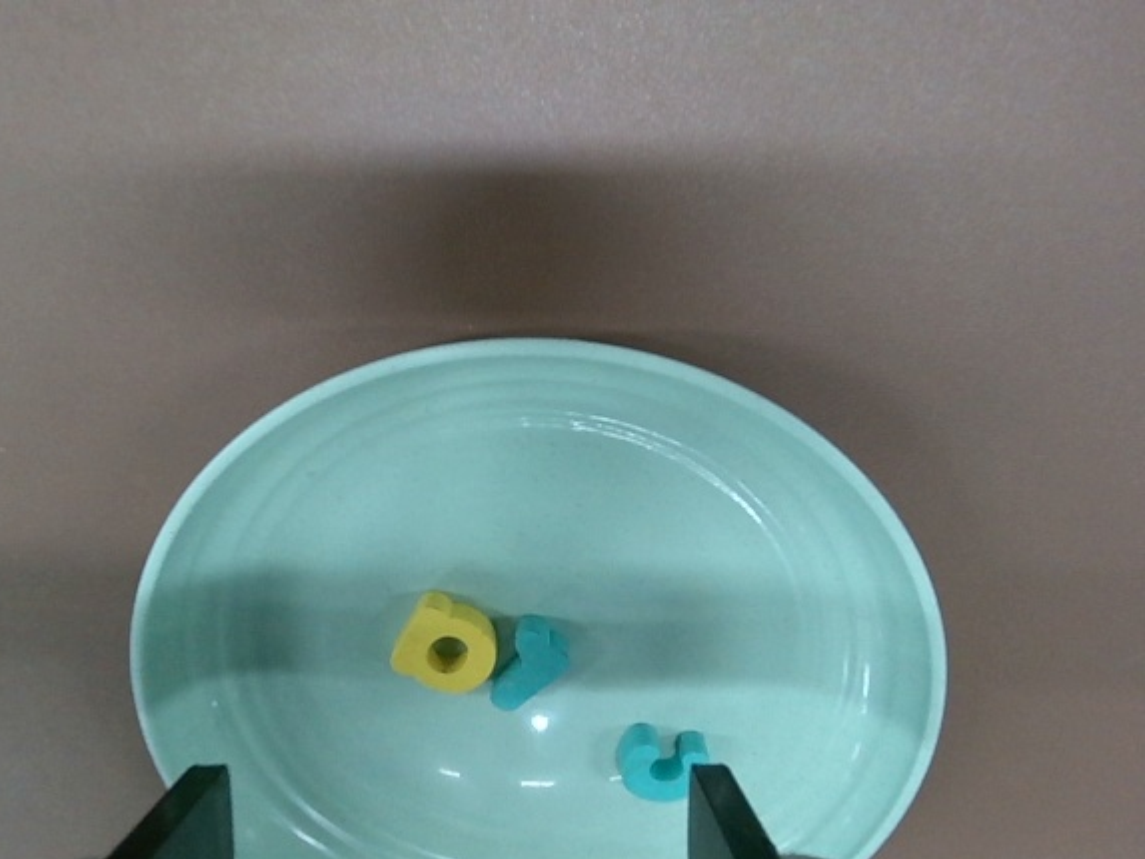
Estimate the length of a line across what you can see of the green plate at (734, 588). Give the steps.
Real size ≈ 19.2 cm
Opposite edges: (132, 649), (942, 649)
Size in the image = 942 − 132 = 810 px
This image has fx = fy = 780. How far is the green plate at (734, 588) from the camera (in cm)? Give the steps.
Distance = focal length × real size / size in the image = 780 × 19.2 / 810 = 18.5 cm
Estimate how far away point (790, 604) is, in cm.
19.7
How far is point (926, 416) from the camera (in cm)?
17.9
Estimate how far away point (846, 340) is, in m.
0.17
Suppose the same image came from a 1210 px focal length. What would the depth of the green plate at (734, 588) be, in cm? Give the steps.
Distance = focal length × real size / size in the image = 1210 × 19.2 / 810 = 28.7 cm
